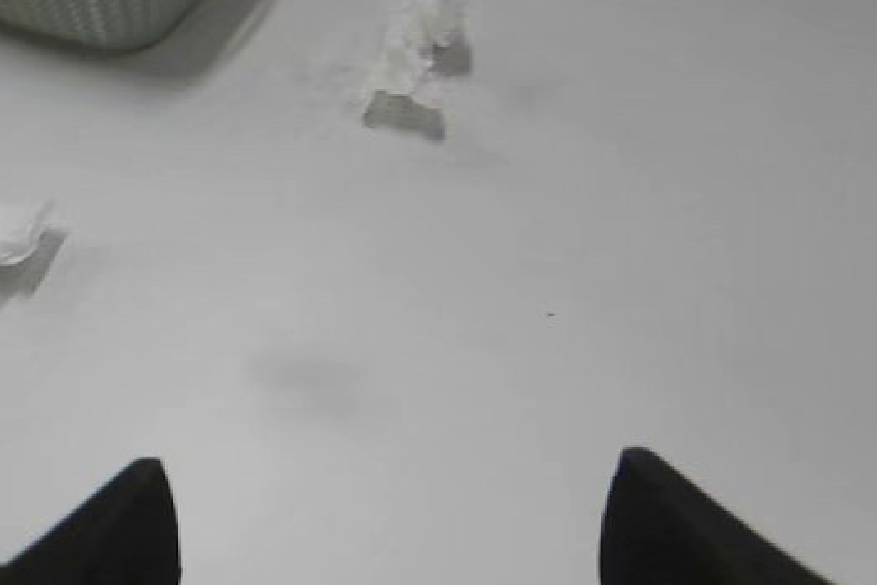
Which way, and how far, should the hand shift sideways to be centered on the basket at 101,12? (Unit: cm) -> Left 14.3cm.
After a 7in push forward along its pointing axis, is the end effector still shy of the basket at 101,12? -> Yes.
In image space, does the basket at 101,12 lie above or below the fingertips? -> Above.
